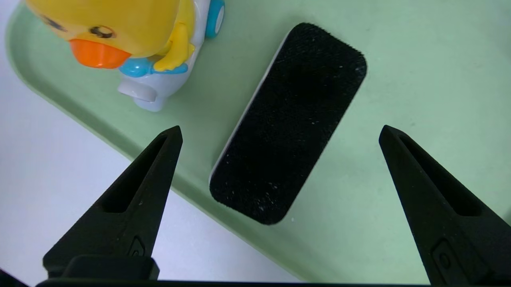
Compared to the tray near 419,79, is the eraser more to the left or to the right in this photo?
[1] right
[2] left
[2]

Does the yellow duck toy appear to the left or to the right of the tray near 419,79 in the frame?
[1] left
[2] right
[1]

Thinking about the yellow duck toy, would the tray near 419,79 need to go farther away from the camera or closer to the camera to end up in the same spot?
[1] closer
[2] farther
[1]

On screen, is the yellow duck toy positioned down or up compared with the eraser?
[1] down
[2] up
[2]

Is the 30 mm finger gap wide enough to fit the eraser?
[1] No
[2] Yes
[1]

